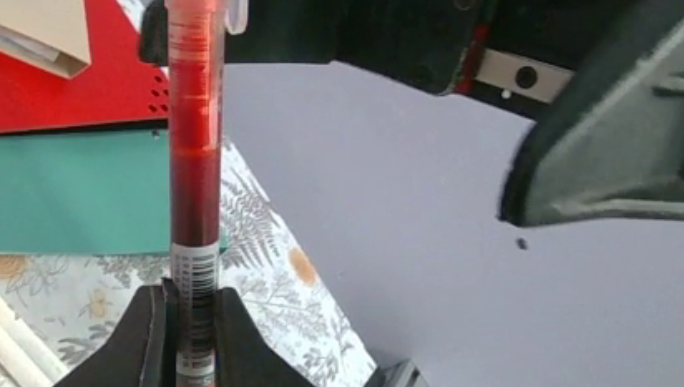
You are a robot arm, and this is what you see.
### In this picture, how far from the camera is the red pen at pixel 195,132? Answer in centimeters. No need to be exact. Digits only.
13

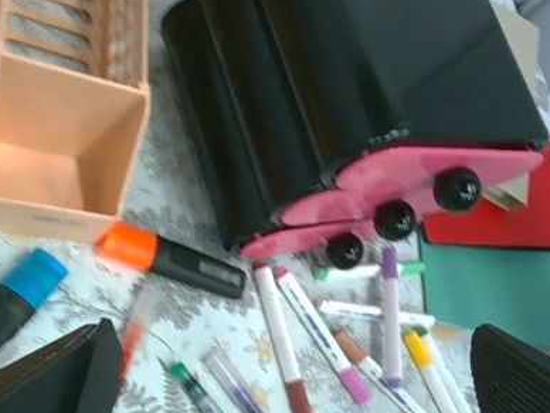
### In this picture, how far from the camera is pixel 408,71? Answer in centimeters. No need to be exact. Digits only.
35

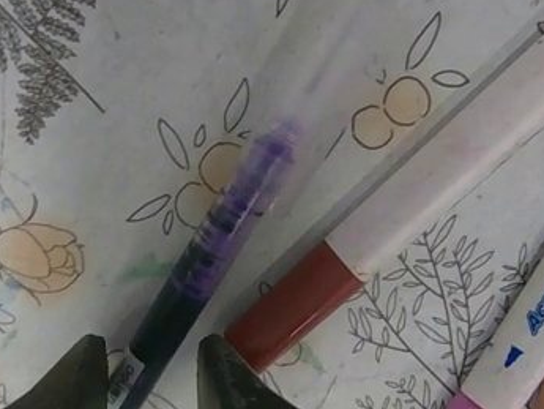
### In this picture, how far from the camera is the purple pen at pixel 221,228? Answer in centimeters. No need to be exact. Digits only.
14

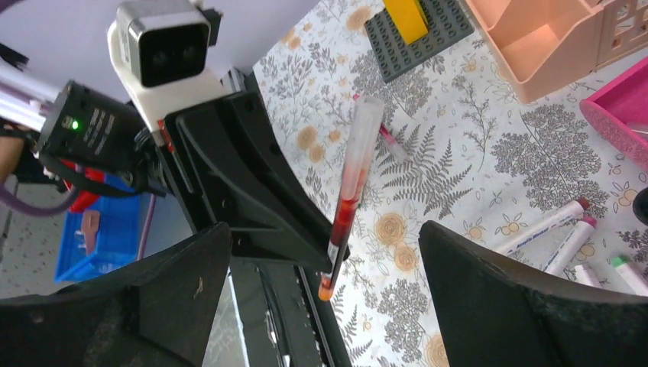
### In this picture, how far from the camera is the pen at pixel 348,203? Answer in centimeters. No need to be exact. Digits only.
15

